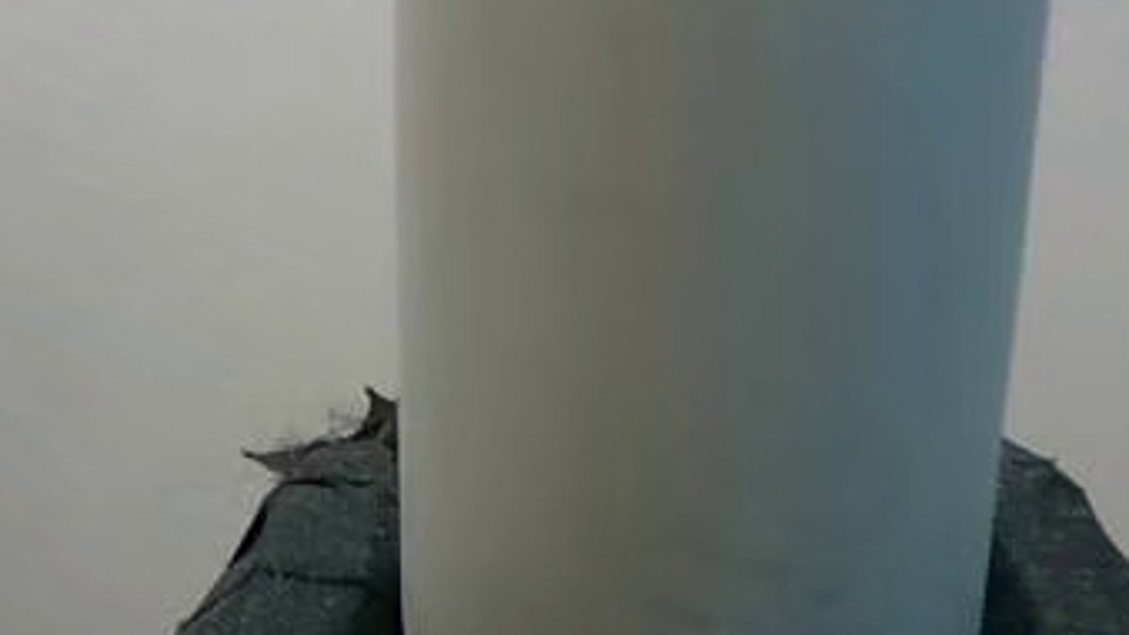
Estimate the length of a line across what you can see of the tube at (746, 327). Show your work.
Real size ≈ 2.9 cm
Edges: (402, 327), (1013, 327)
Apparent size = 1013 - 402 = 611 px
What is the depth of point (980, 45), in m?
0.060
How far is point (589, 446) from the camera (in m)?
0.061
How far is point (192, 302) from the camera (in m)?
0.604
